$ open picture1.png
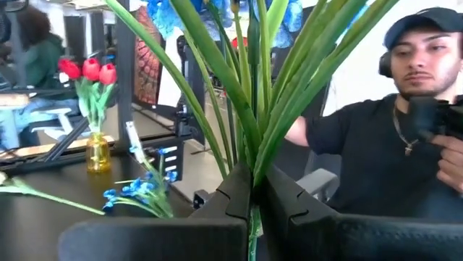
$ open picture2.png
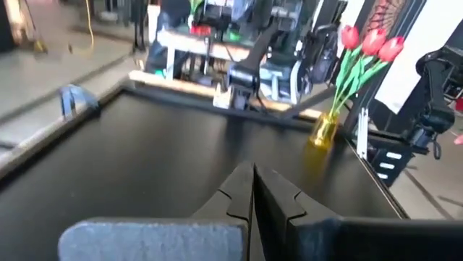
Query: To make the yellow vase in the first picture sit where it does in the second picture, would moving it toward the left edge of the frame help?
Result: No.
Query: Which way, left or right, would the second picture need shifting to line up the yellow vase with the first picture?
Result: Left.
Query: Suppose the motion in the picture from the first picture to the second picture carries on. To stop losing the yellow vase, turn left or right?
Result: Right.
